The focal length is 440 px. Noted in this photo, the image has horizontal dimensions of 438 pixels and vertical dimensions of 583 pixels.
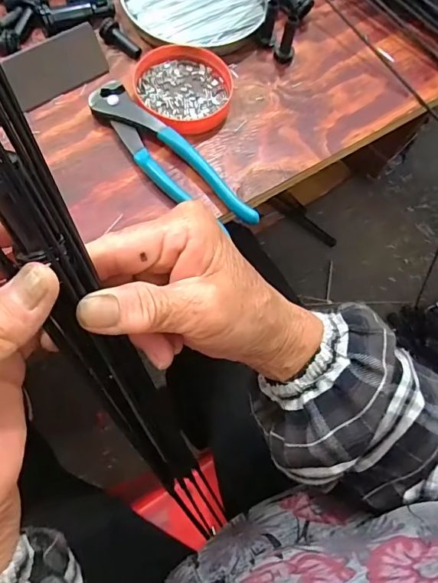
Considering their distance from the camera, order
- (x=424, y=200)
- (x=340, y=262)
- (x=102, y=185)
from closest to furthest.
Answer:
(x=102, y=185) < (x=340, y=262) < (x=424, y=200)

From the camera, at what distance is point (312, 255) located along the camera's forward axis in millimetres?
1240

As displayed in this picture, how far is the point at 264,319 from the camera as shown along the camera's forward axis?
8.96 inches

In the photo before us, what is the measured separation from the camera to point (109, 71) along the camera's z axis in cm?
38.0

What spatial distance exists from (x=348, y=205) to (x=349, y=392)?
1154 mm

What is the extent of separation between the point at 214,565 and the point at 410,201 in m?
1.295

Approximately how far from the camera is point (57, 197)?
6.56 inches

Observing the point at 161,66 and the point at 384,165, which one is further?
the point at 384,165

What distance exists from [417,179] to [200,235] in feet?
4.573

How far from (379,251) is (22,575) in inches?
48.67

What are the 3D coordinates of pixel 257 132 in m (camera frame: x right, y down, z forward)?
(0.033, -0.135, 0.373)

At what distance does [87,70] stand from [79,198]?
0.411 feet

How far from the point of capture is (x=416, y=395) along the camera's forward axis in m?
0.265

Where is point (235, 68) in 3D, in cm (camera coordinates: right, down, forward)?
(1.5, -20.2, 39.7)

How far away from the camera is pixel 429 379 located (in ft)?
0.936

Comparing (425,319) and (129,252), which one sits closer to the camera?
(129,252)

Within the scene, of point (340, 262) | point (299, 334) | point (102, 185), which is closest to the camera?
point (299, 334)

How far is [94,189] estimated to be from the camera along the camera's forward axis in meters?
0.338

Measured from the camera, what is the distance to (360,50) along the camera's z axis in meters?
0.422

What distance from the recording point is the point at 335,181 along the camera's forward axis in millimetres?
1324

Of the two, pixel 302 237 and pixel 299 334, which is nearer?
pixel 299 334

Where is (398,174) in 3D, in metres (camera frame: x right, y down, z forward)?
(0.564, -0.369, 1.381)

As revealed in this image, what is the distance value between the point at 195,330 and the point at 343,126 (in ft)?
0.882
